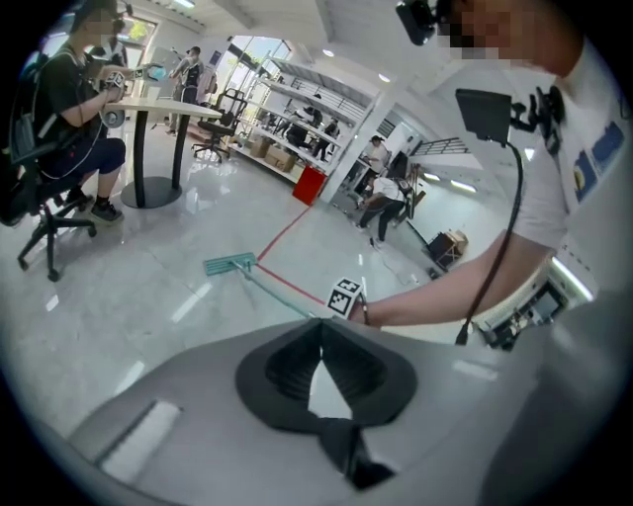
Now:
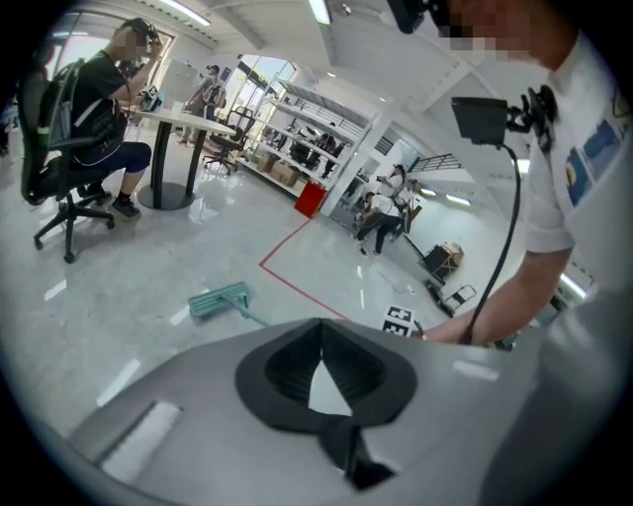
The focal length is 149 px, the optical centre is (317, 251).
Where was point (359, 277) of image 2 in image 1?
[361, 266]
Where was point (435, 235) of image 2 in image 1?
[439, 222]
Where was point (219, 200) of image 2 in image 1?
[211, 190]
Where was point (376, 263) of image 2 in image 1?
[379, 251]
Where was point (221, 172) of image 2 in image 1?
[212, 160]
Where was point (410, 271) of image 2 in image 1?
[414, 259]
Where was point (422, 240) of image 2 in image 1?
[426, 227]
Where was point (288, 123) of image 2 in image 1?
[283, 104]
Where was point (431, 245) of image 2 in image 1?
[435, 232]
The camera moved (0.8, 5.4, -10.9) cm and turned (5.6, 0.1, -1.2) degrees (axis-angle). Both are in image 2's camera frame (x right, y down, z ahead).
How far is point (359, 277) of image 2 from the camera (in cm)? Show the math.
In image 1: (361, 266)
Lens distortion: small
With the camera's turn undone = (361, 266) rotated by (-5.6, -0.1, 1.2) degrees = (361, 282)
Shift in y = 282 - 277 = 5 px, too small to triangulate
Depth by eye ~ 164.8 cm
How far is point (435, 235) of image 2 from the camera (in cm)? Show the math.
In image 1: (439, 222)
Lens distortion: too large to triangulate
Depth by eye ~ 368.8 cm
